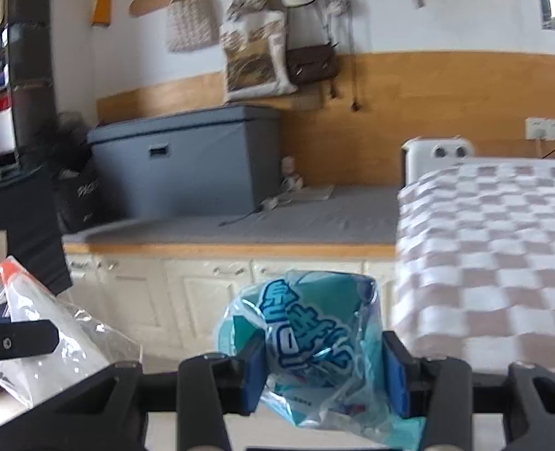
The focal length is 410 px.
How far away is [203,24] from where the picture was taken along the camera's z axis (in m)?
1.612

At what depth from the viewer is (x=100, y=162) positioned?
5.164 feet

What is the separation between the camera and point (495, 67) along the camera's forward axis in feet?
4.357

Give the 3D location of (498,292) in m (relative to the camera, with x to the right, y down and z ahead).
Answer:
(0.188, 0.057, 0.308)

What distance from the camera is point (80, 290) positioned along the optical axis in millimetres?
1587

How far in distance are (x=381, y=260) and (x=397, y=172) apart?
0.604m

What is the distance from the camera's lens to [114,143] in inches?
59.90

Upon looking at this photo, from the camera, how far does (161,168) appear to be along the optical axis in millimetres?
1485

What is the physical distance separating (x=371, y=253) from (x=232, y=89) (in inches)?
36.06

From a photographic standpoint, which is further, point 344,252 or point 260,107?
point 260,107

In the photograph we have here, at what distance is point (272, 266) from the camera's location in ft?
4.050

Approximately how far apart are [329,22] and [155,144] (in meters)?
0.821

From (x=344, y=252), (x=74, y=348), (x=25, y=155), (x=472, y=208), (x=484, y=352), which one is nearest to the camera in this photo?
(x=74, y=348)

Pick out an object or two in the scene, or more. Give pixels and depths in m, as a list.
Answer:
- table [538, 242]: 0.395 m
- crumpled wrapper [313, 341]: 0.122 m

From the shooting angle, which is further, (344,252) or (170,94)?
(170,94)

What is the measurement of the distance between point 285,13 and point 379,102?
0.528 m

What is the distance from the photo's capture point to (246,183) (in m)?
1.399

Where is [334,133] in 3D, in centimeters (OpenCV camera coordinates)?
(22.4, -37.3, 160.6)
